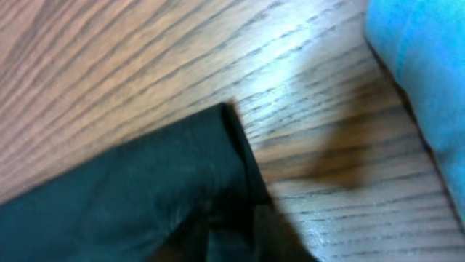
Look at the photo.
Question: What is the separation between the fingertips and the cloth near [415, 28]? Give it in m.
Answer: approx 0.089 m

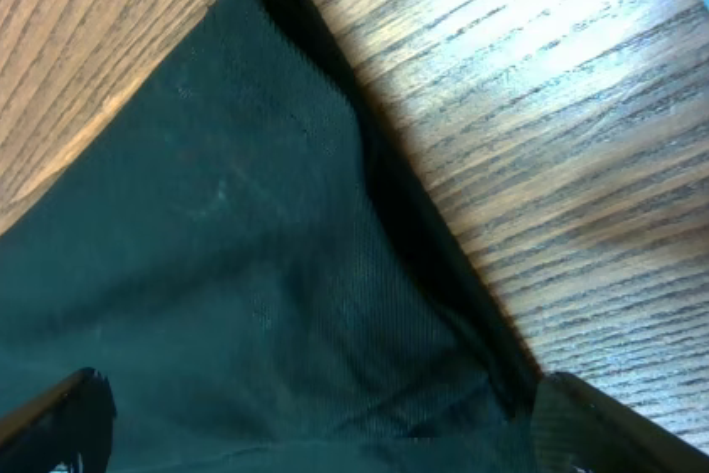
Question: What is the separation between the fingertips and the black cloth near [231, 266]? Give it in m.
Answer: approx 0.072 m

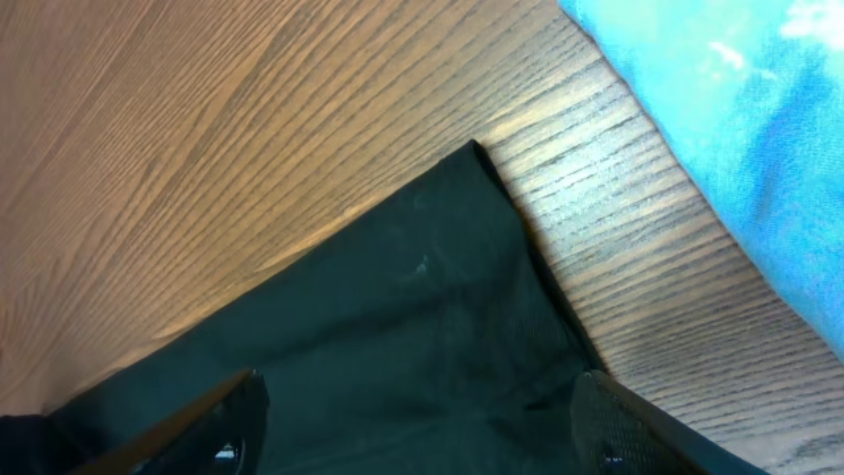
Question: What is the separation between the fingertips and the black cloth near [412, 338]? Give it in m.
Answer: approx 0.118 m

